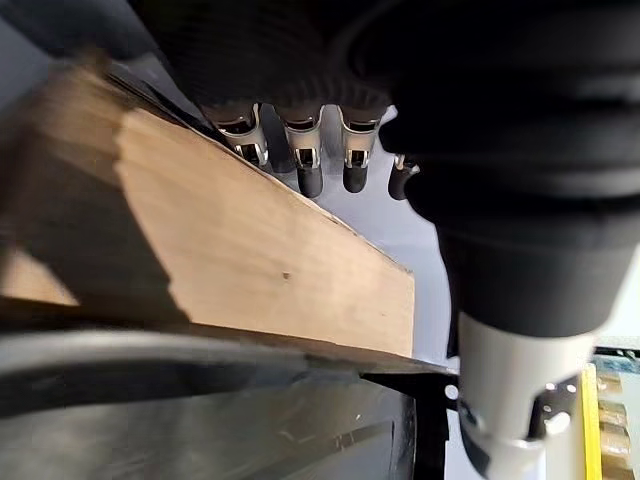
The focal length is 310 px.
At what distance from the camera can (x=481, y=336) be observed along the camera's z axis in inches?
2.85

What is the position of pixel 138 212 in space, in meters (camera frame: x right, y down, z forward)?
(-0.050, -0.012, 0.083)

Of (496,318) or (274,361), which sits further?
(274,361)

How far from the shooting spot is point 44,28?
0.246 ft

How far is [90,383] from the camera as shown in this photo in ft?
0.220

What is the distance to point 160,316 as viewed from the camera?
0.286 feet

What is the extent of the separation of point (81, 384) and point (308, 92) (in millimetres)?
81

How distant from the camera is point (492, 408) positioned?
83 mm

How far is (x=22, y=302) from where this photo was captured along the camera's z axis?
6.5 cm

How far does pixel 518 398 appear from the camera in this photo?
0.077 m

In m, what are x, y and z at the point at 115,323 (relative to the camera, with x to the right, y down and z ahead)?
(-0.051, 0.016, 0.076)

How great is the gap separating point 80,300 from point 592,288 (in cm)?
10.5

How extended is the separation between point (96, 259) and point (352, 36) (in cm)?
7.3

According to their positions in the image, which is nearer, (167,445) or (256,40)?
(256,40)

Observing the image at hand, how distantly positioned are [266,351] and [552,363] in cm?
7.8

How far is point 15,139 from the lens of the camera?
0.064 metres

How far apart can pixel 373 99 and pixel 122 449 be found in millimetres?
101

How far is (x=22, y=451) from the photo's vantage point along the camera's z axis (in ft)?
0.189

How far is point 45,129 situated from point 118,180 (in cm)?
1.7

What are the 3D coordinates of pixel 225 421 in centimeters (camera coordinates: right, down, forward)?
(-3.2, 5.2, 10.0)
